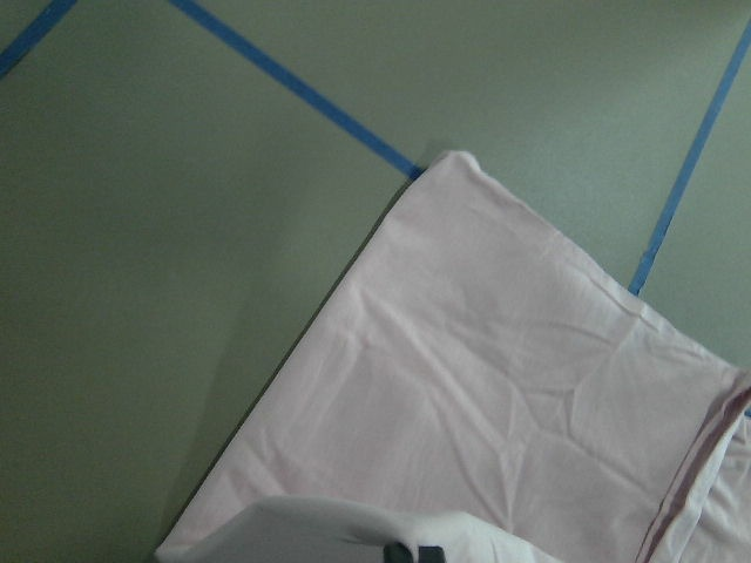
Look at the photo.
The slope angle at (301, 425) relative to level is 4 degrees.
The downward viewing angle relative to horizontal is 73 degrees.
